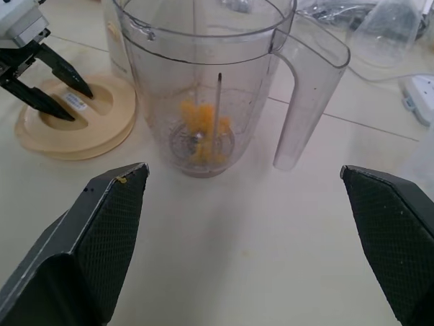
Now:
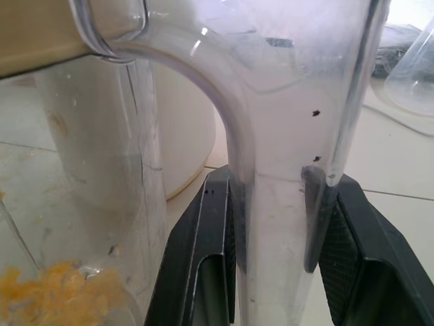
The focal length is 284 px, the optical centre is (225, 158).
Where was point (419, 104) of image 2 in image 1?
[376, 56]
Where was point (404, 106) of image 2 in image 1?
[362, 56]
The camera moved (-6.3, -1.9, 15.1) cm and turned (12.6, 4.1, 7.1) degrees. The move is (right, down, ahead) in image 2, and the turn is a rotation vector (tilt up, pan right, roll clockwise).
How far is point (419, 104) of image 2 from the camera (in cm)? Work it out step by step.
In image 1: (376, 56)
Lens distortion: small
With the camera's turn undone = (376, 56) rotated by (-12.6, -4.1, -7.1) degrees = (335, 110)
Shift in x = 335 - 419 = -84 px
Pixels from centre = 335 - 225 = 110 px
Depth = (focal length × move right - pixels from centre × move ahead) / shift = (284 × (-6.3) - 110 × 15.1) / (-84) = (-1789.2 - 1661) / (-84) = -3450.2 / (-84) = 41.1 cm
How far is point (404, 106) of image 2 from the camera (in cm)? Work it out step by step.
In image 1: (362, 56)
Lens distortion: small
With the camera's turn undone = (362, 56) rotated by (-12.6, -4.1, -7.1) degrees = (322, 111)
Shift in x = 322 - 404 = -82 px
Pixels from centre = 322 - 225 = 97 px
Depth = (focal length × move right - pixels from centre × move ahead) / shift = (284 × (-6.3) - 97 × 15.1) / (-82) = (-1789.2 - 1464.7) / (-82) = -3253.9 / (-82) = 39.7 cm
